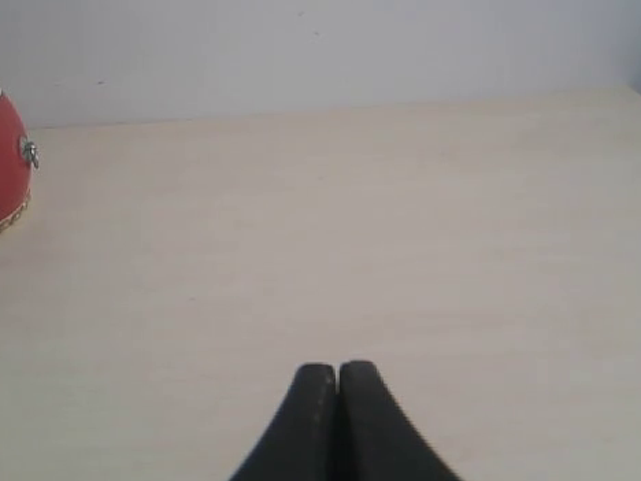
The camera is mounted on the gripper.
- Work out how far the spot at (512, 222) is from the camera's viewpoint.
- Approximately 20.2 inches
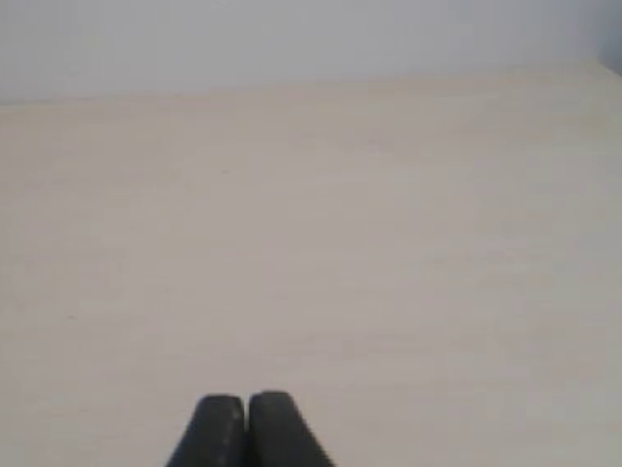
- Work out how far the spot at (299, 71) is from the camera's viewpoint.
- Approximately 27.4 inches
